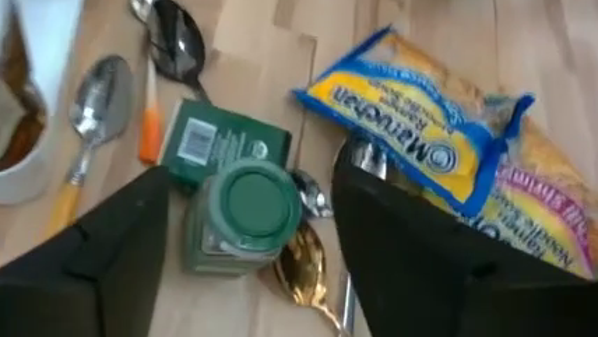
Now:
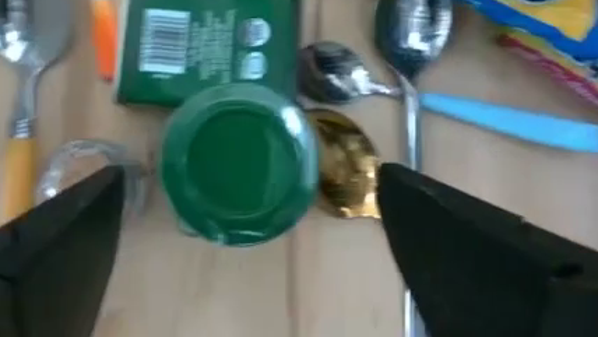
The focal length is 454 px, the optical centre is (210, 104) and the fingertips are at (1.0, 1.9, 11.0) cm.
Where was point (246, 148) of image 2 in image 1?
[259, 194]
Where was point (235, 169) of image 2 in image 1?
[252, 204]
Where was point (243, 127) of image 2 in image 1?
[259, 181]
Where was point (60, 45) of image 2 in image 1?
[119, 128]
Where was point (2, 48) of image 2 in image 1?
[76, 119]
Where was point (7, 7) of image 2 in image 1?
[91, 93]
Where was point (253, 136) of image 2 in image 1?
[264, 187]
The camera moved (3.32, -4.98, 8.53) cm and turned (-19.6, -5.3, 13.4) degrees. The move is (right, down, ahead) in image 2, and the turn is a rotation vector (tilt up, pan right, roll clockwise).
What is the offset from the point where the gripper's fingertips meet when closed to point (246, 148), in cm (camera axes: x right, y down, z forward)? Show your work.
Same point in image 1: (259, 194)
Lens distortion: small
Without the rotation = (259, 194) rotated by (19.6, 5.3, -13.4) degrees = (303, 19)
Parallax in y = 19 - 148 = -129 px
Pixels from centre = 19 - 104 = -85 px
Depth = (focal length * move down - pixels from centre * move ahead) / parallax = (454 * (-4.98) - (-85) * 8.53) / (-129) = (-2260.92 - (-725.05)) / (-129) = -1535.87 / (-129) = 11.9 cm
Right of the camera = (x - centre x) * depth / focal length = (246 - 210) * 11.9 / 454 = 0.9 cm
Down from the camera = (y - centre y) * depth / focal length = (148 - 104) * 11.9 / 454 = 1.2 cm
Offset = (right, down, depth) - fingertips = (0.9, 1.2, 11.9) - (1.0, 1.9, 11.0) = (-0.1, -0.7, 0.9) cm
Between the fingers? maybe
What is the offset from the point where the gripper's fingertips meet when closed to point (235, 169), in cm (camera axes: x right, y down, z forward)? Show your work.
Same point in image 1: (252, 204)
Lens distortion: small
Without the rotation = (252, 204) rotated by (19.6, 5.3, -13.4) degrees = (298, 31)
Parallax in y = 31 - 169 = -138 px
Pixels from centre = 31 - 104 = -73 px
Depth = (focal length * move down - pixels from centre * move ahead) / parallax = (454 * (-4.98) - (-73) * 8.53) / (-138) = (-2260.92 - (-622.69)) / (-138) = -1638.23 / (-138) = 11.9 cm
Right of the camera = (x - centre x) * depth / focal length = (235 - 210) * 11.9 / 454 = 0.7 cm
Down from the camera = (y - centre y) * depth / focal length = (169 - 104) * 11.9 / 454 = 1.7 cm
Offset = (right, down, depth) - fingertips = (0.7, 1.7, 11.9) - (1.0, 1.9, 11.0) = (-0.3, -0.2, 0.9) cm
Between the fingers? maybe
